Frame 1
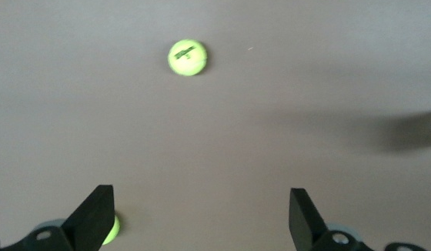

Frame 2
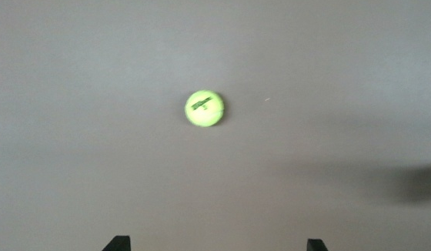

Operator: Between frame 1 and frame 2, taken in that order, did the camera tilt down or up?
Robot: Up.
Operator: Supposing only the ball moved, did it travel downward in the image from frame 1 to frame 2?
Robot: Yes.
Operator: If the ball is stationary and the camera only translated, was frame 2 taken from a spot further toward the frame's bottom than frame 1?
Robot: No.
